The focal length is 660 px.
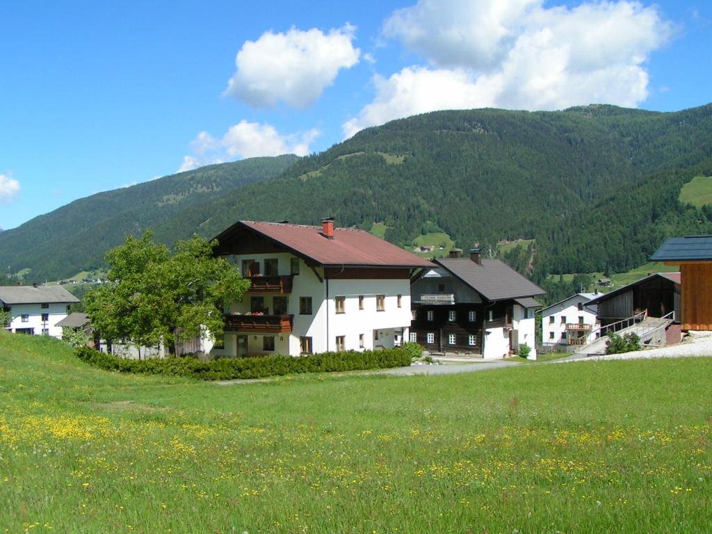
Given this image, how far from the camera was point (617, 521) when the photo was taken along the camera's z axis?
695cm

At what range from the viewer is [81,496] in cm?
846

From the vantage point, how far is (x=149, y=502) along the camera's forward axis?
26.9 ft

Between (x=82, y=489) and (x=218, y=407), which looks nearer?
(x=82, y=489)

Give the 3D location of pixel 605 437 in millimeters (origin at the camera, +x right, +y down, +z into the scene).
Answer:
(5365, 3649, 14070)

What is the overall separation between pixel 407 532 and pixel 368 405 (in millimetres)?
14952

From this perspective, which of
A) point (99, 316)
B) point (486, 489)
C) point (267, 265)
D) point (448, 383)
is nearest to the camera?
point (486, 489)

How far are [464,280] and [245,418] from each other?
4442cm

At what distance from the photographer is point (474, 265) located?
219 ft

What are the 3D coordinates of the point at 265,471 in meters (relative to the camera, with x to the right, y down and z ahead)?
(-1.43, 3.23, 10.36)

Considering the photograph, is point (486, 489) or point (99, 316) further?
point (99, 316)

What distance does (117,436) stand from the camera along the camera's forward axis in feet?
47.8

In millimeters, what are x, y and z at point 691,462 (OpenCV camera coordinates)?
(5306, 3085, 10367)

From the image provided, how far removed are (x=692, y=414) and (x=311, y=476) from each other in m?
11.8

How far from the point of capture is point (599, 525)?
688 centimetres

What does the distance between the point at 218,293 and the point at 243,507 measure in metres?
36.8

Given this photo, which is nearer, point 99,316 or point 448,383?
point 448,383

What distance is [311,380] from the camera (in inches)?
1378

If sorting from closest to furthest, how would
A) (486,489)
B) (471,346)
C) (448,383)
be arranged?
(486,489) → (448,383) → (471,346)

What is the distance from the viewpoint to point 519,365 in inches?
1613

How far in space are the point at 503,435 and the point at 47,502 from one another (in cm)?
957

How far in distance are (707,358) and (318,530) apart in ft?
97.9

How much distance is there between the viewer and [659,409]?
59.7ft
